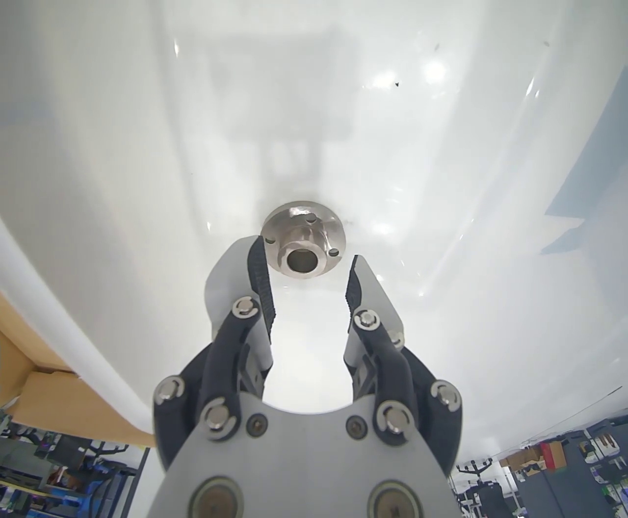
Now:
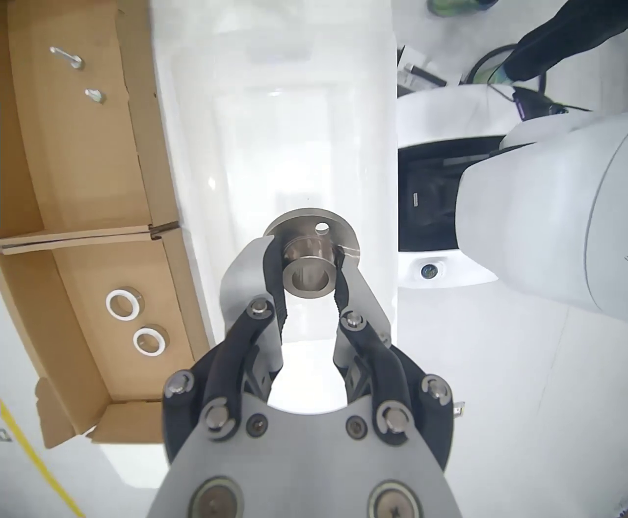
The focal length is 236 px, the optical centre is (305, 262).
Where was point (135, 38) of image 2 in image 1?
out of view
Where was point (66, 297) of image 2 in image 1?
out of view
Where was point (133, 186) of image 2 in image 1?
out of view
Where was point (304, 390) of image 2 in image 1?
[294, 389]
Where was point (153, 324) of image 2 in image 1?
hidden
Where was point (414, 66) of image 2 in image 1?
out of view
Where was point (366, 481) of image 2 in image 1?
on the gripper
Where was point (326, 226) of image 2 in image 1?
moved
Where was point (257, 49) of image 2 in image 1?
out of view
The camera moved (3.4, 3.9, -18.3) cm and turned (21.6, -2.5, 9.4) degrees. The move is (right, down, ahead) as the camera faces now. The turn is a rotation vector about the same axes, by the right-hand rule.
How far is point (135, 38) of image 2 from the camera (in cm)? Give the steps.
Match in image 1: out of view, so can't triangulate
Depth by eye ≈ 22.3 cm
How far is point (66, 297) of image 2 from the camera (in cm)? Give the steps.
Match in image 1: out of view, so can't triangulate
Depth by eye ≈ 33.6 cm
